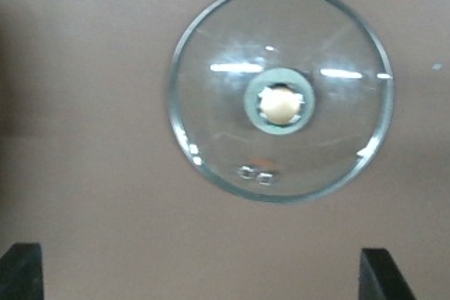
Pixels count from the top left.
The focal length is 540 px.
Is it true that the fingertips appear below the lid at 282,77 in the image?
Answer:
yes
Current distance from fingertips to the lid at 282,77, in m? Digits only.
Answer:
0.394
